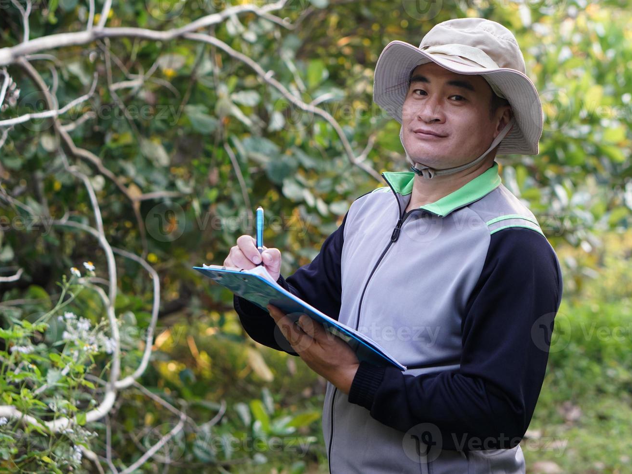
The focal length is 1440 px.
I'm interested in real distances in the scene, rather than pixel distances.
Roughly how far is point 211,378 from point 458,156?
5487mm

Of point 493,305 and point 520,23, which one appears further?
point 520,23

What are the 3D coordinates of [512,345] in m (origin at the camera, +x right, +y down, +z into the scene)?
(0.33, 0.18, 2.41)

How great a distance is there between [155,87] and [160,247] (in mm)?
696

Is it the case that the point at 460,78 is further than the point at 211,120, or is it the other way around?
the point at 211,120

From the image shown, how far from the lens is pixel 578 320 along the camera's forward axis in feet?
35.7

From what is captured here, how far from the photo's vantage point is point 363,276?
9.51ft

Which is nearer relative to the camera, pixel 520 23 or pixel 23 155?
pixel 23 155

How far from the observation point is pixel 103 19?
4.77 meters

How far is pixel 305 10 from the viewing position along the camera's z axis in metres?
6.60

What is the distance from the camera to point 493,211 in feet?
8.90

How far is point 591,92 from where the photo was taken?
6.81 m

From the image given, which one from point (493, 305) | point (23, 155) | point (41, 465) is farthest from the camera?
point (23, 155)

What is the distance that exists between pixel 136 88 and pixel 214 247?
0.96m

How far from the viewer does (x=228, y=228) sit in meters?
5.57

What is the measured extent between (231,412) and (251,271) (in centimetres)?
525

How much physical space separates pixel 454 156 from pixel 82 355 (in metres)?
1.10

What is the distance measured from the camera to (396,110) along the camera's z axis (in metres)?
3.44

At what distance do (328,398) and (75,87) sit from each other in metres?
2.95

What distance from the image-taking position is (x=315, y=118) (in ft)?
19.3

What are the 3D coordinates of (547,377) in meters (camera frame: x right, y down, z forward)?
(1.58, 0.96, 9.80)

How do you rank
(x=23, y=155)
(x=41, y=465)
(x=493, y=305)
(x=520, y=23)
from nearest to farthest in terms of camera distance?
(x=493, y=305) → (x=41, y=465) → (x=23, y=155) → (x=520, y=23)

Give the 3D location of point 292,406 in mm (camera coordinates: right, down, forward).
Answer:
(-135, 986, 8376)
